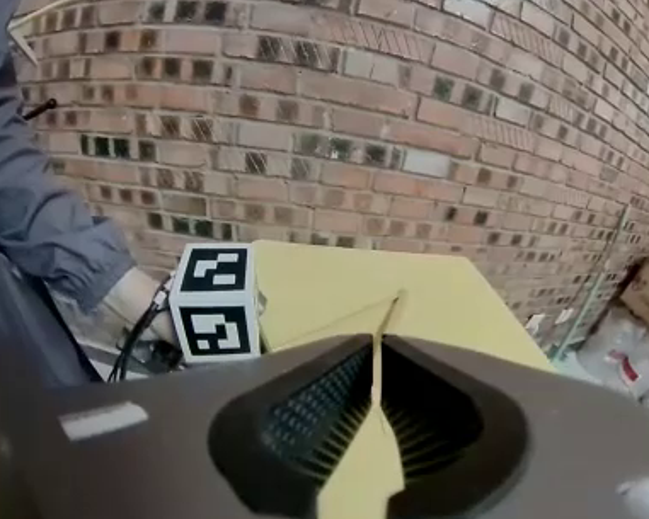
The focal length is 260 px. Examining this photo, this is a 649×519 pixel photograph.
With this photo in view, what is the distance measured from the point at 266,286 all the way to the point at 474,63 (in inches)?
25.48

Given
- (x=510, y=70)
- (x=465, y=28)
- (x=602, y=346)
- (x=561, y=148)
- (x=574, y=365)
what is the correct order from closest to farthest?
(x=465, y=28) < (x=510, y=70) < (x=561, y=148) < (x=602, y=346) < (x=574, y=365)

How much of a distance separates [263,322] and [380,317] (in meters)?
0.212

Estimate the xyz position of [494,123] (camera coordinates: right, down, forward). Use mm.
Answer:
(399, -315, 469)

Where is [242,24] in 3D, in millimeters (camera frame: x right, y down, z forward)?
(-179, -430, 368)

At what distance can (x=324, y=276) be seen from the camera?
0.571 meters

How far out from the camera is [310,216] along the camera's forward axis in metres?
0.619

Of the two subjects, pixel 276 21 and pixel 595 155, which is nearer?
pixel 276 21

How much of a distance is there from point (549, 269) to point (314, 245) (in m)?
0.888

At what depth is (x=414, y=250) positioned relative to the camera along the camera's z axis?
0.687 m

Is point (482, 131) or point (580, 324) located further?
point (580, 324)

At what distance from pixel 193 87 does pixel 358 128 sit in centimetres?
35.7

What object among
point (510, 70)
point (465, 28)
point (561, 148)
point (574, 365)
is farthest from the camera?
point (574, 365)

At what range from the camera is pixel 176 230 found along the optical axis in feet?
2.095

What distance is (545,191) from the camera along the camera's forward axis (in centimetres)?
57.7

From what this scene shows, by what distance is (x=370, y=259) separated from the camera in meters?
0.642

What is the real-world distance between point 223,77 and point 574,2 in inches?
34.61

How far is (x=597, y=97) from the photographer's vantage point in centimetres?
38.9

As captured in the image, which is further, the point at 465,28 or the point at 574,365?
the point at 574,365

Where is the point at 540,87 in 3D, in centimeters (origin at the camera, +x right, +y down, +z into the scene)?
(52.2, -40.8, 40.2)

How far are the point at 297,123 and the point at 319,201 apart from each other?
185 mm

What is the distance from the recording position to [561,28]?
30.0 centimetres

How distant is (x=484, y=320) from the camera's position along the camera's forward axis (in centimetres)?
49.2
